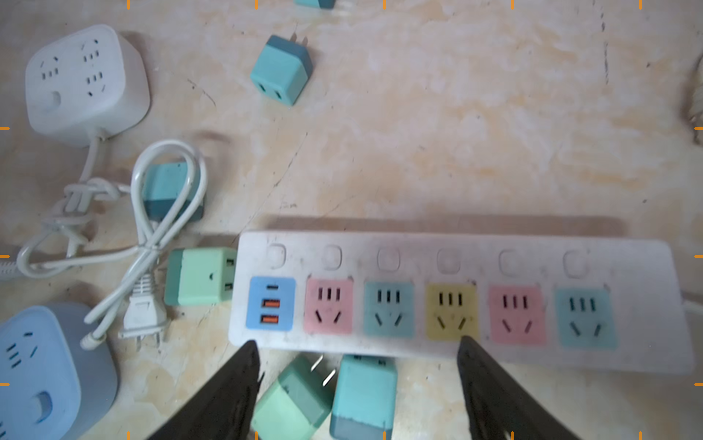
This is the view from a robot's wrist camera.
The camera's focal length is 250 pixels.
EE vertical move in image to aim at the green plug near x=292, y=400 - Down.
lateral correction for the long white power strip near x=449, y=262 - Right.
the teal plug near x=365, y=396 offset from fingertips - 8 mm right, then 89 mm down, then 34 mm forward.
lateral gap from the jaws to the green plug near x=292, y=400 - 42 mm left.
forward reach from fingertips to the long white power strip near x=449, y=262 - 77 mm.
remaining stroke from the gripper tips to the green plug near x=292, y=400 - 35 mm.
